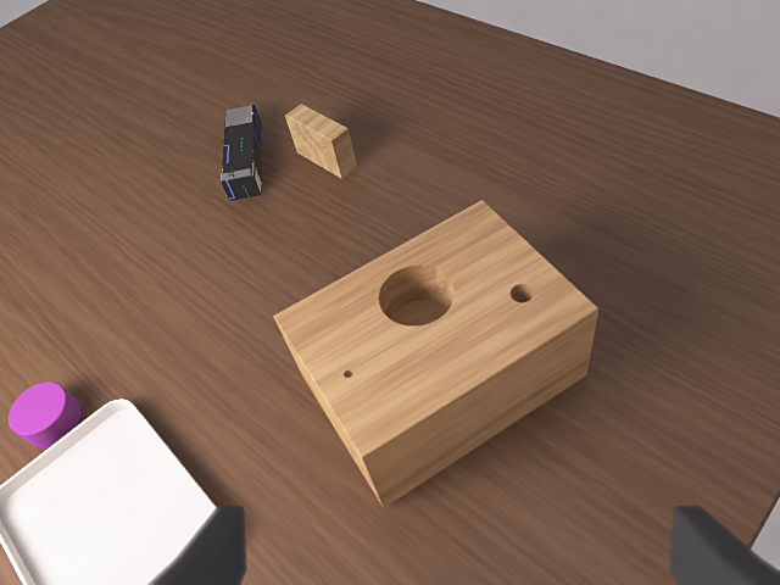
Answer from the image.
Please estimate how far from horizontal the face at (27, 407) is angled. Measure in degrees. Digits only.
0
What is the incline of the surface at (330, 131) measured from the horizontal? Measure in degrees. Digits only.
1
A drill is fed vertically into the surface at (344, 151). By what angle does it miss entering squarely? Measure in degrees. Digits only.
90
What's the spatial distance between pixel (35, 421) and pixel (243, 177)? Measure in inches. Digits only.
9.3
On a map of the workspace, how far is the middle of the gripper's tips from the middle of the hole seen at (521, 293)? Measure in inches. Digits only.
7.4
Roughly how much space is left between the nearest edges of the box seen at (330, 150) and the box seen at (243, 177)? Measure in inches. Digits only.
1.3
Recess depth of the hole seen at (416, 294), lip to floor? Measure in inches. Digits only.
1.4
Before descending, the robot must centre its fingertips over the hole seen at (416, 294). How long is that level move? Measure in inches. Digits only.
7.6
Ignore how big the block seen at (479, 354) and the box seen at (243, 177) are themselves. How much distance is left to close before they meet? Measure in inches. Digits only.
7.0
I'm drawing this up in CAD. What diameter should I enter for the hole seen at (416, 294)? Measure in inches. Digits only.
1.7
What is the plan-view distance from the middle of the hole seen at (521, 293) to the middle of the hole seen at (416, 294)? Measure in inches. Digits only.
2.3
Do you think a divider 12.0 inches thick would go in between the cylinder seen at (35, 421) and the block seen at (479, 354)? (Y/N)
N
